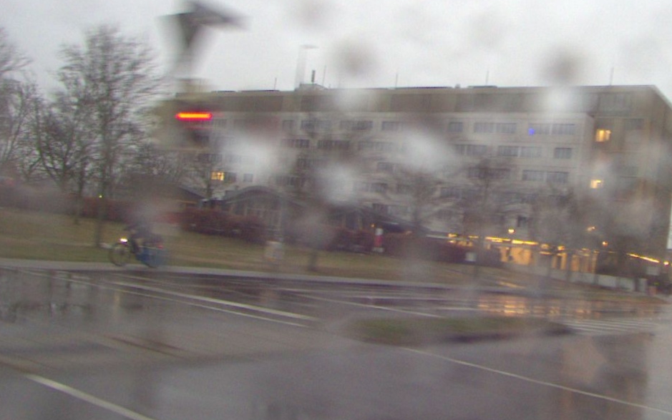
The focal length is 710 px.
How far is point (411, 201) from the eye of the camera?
40443 millimetres

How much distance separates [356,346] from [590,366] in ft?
14.6

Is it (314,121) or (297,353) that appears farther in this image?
(314,121)

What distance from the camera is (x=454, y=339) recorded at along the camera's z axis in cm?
1254

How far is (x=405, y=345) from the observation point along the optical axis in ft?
37.5

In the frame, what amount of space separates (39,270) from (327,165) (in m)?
16.5

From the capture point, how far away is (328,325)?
492 inches

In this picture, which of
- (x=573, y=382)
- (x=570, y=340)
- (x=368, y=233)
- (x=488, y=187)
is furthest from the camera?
(x=368, y=233)

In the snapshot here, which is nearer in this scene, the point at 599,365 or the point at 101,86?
the point at 599,365

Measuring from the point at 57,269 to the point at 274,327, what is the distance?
1106 centimetres

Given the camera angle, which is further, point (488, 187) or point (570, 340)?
point (488, 187)

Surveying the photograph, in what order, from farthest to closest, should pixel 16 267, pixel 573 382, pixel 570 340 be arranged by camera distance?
pixel 16 267 > pixel 570 340 > pixel 573 382

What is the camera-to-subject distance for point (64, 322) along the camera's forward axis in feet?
33.4

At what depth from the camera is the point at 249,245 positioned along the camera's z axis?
52.9 meters

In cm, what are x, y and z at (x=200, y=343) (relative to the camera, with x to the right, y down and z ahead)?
(-171, 165, 930)

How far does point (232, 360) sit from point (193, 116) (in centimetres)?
282

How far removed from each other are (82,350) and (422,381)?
392 cm

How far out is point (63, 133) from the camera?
2984 cm

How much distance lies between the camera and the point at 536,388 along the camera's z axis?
30.0ft

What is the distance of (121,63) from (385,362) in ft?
77.0

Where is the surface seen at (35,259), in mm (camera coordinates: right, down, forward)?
(-8798, 1473, 22407)

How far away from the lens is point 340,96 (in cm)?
3369

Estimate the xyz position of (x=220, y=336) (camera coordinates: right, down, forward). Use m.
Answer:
(-1.59, 1.73, 10.20)
